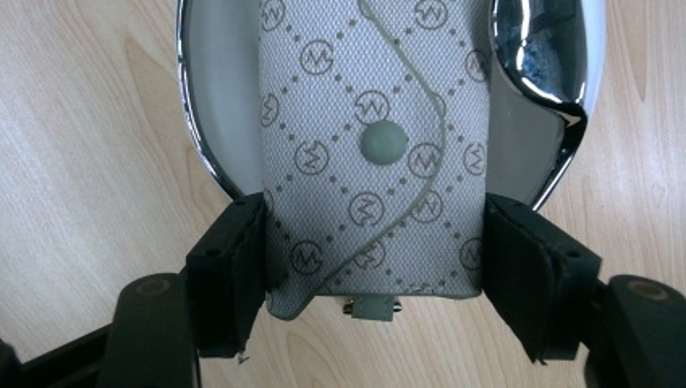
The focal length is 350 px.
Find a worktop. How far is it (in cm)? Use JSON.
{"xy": [89, 162], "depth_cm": 17.3}
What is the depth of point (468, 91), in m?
0.08
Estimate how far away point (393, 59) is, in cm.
8.0
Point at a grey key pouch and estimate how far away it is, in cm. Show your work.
Location: (376, 152)
Opposite edges: (264, 159), (486, 159)
Size in the image = 486 − 264 = 222 px
Real size ≈ 5.3 cm
Depth = focal length × real size ÷ size in the image = 350 × 5.3 ÷ 222 = 8.4 cm
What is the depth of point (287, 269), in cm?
8.8
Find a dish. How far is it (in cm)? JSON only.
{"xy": [193, 104], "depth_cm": 11.4}
